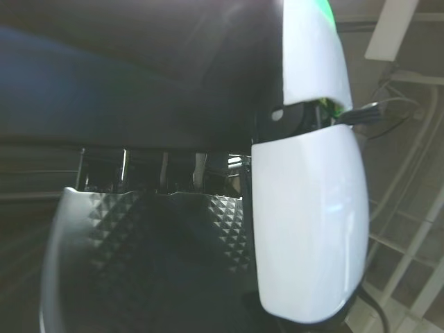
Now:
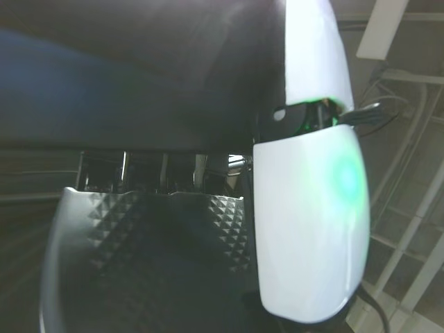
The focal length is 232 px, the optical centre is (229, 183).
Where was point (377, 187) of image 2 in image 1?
[385, 191]
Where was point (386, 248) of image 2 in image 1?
[395, 253]
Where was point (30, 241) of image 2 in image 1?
[34, 238]
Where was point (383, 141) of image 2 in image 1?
[392, 143]
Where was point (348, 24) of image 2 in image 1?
[358, 25]
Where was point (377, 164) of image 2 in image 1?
[386, 167]
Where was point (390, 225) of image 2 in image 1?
[400, 229]
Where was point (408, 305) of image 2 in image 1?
[418, 312]
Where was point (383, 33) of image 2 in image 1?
[392, 34]
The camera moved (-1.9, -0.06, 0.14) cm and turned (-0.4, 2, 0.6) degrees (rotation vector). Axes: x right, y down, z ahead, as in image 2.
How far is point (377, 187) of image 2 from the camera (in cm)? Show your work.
Match in image 1: (385, 191)
Lens distortion: small
Corrected for the turn = (385, 191) rotated by (0.4, -2, -0.6) degrees = (374, 188)
Disparity in x = 374 - 377 = -3 px, too small to triangulate
Estimated depth: about 227.2 cm
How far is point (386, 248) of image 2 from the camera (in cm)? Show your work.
Match in image 1: (395, 253)
Lens distortion: too large to triangulate
Estimated depth: about 221.7 cm
